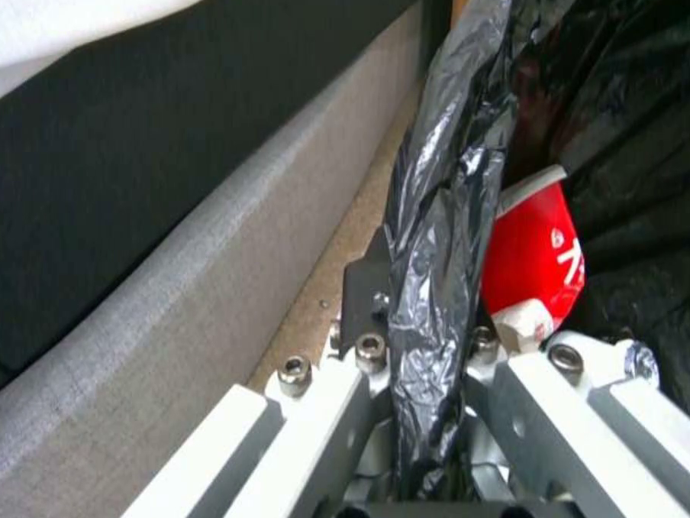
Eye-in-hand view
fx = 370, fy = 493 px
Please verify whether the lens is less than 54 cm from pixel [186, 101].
yes
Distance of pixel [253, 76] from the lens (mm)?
It's about 333 mm away.
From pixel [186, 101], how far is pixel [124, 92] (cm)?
Approximately 4.7 cm.
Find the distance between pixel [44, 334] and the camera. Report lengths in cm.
I'd say 26.3 cm.
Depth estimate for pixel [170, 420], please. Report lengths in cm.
Depth: 34.3 cm.
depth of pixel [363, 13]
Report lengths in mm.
About 440 mm from the camera.
